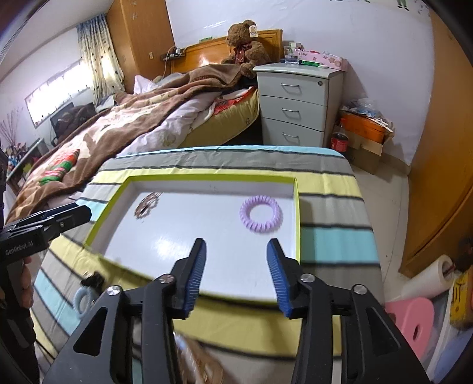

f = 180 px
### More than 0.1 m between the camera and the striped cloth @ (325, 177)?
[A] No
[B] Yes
B

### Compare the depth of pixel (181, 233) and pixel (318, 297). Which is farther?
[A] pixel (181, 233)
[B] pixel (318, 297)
A

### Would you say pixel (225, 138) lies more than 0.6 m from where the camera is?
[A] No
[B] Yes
B

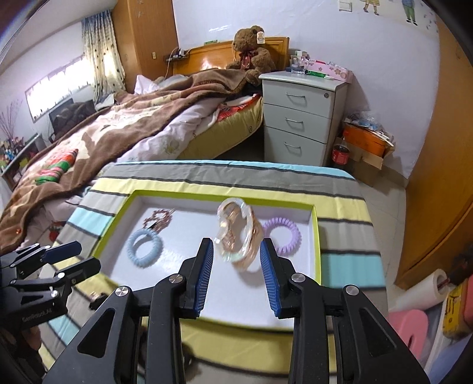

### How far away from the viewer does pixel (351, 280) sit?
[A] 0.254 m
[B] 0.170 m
B

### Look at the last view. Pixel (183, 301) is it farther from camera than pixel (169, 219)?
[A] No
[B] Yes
A

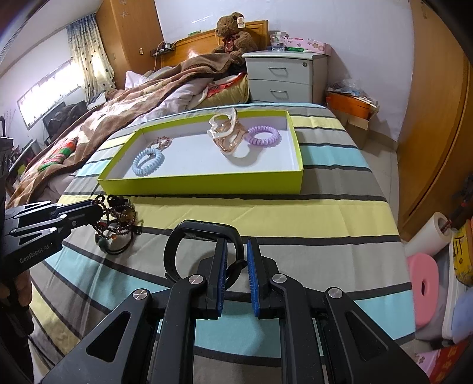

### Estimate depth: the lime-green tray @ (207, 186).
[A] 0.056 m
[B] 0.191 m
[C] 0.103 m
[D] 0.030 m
B

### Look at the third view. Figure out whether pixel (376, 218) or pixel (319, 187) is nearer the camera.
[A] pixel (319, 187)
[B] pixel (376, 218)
B

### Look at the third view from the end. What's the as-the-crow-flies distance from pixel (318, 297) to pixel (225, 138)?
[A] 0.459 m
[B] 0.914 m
B

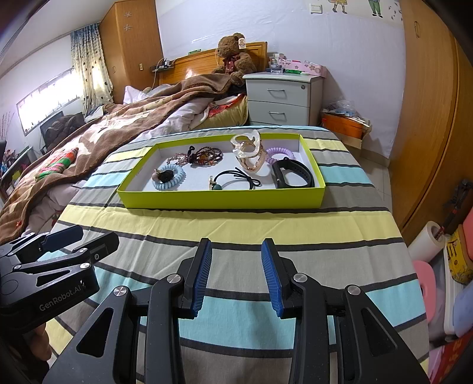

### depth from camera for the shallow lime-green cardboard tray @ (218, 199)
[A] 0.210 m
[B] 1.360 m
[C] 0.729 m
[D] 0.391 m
A

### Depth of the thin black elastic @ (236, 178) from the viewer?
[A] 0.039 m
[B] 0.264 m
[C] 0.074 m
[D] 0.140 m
B

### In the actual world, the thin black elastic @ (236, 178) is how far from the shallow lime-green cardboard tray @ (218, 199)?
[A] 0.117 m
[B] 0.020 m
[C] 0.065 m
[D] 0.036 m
C

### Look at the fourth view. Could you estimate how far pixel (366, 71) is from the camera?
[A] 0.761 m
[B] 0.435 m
A

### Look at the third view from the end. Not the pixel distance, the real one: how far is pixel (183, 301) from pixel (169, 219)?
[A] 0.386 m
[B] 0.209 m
B

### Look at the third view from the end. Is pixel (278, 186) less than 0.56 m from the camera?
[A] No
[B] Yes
B

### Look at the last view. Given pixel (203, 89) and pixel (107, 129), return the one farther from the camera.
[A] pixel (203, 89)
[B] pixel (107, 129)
A

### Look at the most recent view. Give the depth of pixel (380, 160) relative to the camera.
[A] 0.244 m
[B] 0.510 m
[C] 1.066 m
C

